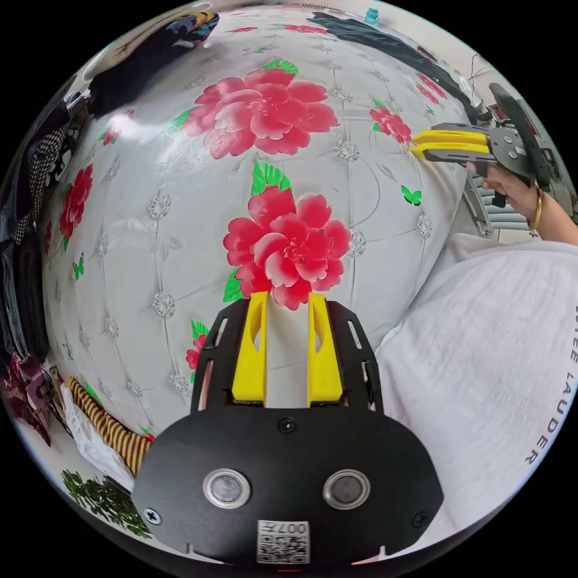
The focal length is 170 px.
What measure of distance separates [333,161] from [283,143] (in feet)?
0.214

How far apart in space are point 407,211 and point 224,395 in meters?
0.271

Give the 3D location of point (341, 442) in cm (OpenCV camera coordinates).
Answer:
(1.6, 4.8, 4.0)

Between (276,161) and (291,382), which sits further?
(291,382)

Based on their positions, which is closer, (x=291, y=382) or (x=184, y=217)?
(x=184, y=217)

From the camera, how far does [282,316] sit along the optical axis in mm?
194

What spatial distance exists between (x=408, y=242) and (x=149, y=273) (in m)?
0.341

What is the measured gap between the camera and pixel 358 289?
0.195 m

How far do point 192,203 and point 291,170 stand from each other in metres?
0.120

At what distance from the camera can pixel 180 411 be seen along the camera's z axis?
0.210 m

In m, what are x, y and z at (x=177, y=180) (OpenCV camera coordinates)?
(-0.136, -0.136, 0.150)

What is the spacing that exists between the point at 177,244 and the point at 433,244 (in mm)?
348

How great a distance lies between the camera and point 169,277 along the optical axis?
17.4 cm

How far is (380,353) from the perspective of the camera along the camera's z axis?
0.224 meters

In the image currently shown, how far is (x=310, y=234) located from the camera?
0.597 ft

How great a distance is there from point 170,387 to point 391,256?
371 millimetres

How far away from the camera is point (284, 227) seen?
0.583 feet

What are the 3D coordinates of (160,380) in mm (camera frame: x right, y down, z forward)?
(-204, 135, 197)

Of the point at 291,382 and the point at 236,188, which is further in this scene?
the point at 291,382

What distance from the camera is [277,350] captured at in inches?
7.86

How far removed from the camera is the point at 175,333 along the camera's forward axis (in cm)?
18.7
